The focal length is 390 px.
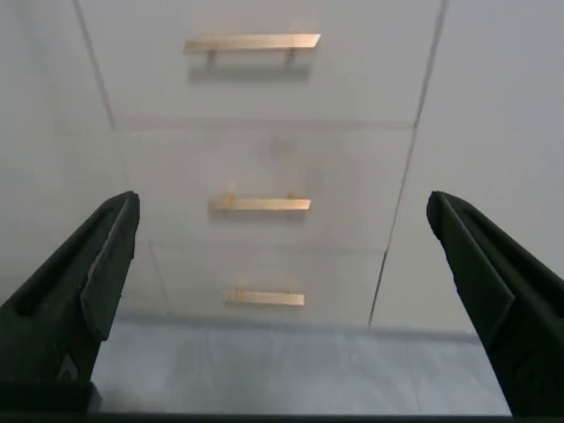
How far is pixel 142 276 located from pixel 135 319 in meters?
0.152

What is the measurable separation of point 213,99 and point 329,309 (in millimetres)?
496

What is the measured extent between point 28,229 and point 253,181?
0.456 m

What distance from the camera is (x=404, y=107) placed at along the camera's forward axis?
0.477 metres

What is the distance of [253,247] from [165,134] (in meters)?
0.247

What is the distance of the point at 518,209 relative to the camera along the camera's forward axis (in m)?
0.570

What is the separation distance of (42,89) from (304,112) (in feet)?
1.130

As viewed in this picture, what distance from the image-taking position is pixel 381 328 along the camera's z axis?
2.640 ft

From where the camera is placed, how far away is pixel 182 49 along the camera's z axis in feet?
1.449

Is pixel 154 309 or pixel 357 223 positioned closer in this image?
pixel 357 223

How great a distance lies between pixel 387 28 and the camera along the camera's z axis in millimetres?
417

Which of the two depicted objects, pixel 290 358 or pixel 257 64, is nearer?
pixel 257 64

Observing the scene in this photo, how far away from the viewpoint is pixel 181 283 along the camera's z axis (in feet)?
2.491

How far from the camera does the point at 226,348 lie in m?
0.783

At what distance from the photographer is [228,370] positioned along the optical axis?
75.0 cm

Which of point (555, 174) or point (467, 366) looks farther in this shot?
point (467, 366)

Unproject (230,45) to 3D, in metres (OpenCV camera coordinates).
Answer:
(-0.059, -0.190, 0.434)

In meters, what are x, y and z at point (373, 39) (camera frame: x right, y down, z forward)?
(0.099, -0.189, 0.426)

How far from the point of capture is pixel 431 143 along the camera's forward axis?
508mm

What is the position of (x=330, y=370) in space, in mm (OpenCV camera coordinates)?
(93, 308, 748)

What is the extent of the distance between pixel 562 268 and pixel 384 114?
0.421 meters
